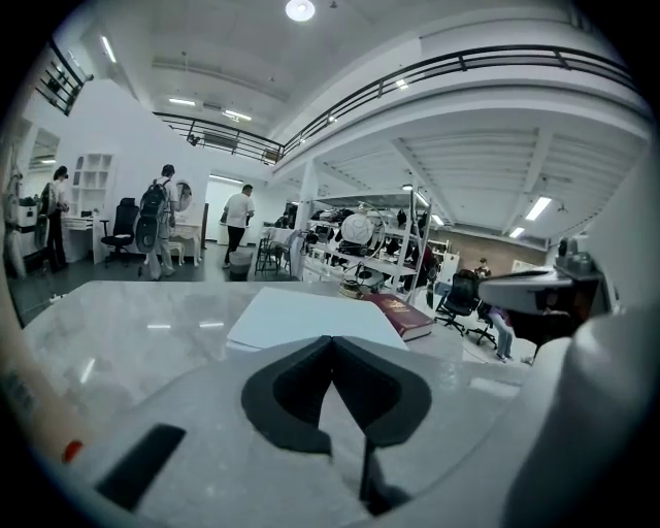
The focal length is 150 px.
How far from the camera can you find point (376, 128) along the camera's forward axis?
1.541 m

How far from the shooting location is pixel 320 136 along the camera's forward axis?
7.654ft

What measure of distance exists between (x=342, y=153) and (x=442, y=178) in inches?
83.07

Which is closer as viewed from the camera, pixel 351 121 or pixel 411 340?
pixel 411 340

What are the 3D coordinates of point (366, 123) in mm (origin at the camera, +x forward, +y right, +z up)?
(1650, 487, 1794)

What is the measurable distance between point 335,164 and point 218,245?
13.932ft

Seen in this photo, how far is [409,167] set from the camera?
7.458 feet

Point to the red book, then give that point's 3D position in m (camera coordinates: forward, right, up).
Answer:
(404, 315), at (0.439, 0.232, -0.177)

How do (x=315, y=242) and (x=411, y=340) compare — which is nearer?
(x=411, y=340)

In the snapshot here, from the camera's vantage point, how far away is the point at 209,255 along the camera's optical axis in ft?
10.610

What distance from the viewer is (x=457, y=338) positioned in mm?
402

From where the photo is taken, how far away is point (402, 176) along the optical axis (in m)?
3.023

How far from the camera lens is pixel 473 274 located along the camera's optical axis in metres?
2.399

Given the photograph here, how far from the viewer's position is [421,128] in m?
1.261

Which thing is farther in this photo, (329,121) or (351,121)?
(329,121)

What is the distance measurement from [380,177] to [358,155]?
1.030m

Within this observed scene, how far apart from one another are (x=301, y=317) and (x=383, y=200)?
1.977m

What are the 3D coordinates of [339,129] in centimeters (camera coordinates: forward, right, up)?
(200.6, 15.4, 200.3)

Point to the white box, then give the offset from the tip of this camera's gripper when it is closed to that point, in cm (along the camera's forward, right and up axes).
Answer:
[294,319], offset (18.8, -8.0, -7.0)
